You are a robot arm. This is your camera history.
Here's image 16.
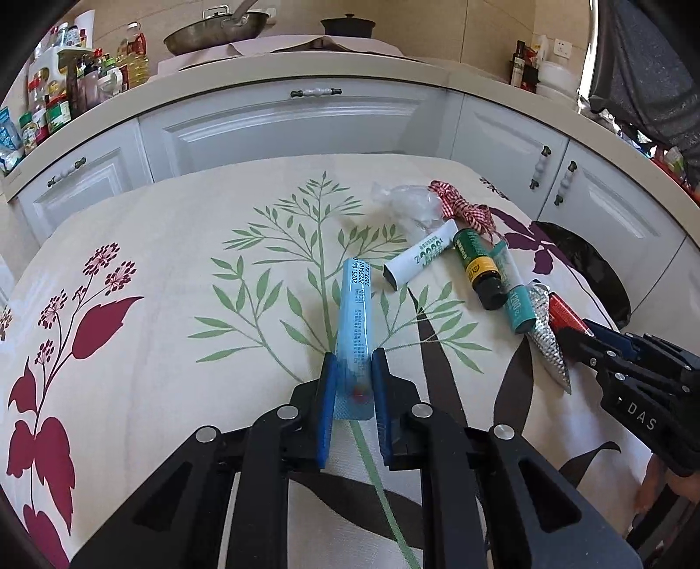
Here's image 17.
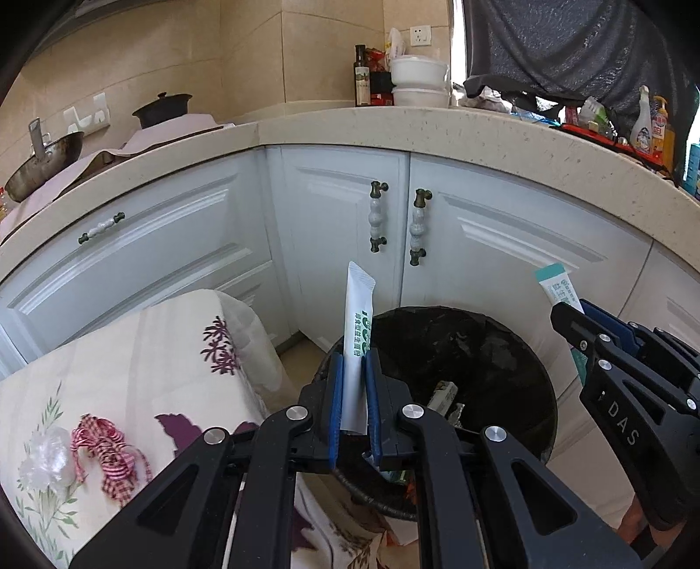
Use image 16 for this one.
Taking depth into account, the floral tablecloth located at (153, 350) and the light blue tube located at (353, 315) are 13.0 centimetres apart.
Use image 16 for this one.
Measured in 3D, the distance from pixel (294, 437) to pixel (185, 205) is 29.2 centimetres.
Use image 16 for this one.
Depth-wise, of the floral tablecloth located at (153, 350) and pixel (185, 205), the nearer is the floral tablecloth located at (153, 350).
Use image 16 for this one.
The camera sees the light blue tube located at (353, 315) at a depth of 13.7 centimetres.
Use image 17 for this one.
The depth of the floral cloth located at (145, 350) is 20.4 centimetres.
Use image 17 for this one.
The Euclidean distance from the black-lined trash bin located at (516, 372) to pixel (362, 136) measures 38.6 centimetres.
